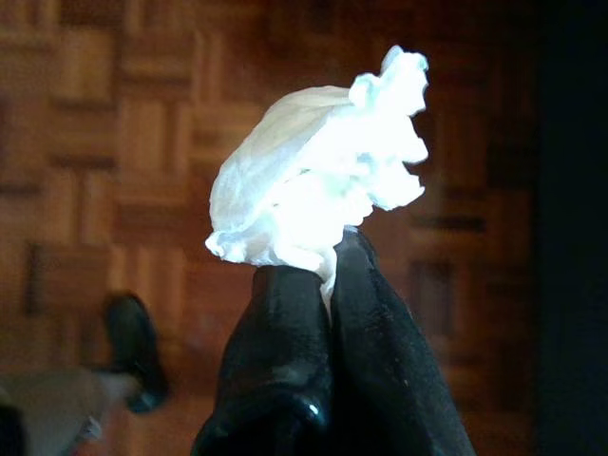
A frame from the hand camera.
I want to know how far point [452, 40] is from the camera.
Along the camera's viewing axis, point [452, 40] is 87.0 centimetres out.
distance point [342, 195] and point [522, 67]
A string stretched from point [342, 195] to point [522, 67] would measure 98.6 centimetres.
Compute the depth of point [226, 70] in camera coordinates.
The distance between the lens and point [226, 70] is 68.2 centimetres.
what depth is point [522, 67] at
Along the camera's viewing axis, point [522, 67] is 86.8 centimetres out.
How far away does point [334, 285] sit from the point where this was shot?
The camera depth at point [334, 285] is 6.8 centimetres.
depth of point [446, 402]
Measured from the camera, point [446, 402] is 5.9 centimetres away.
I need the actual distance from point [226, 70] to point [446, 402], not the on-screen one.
The distance of point [226, 70] from point [446, 402] is about 70.9 centimetres.
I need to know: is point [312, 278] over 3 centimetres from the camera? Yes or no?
Yes.
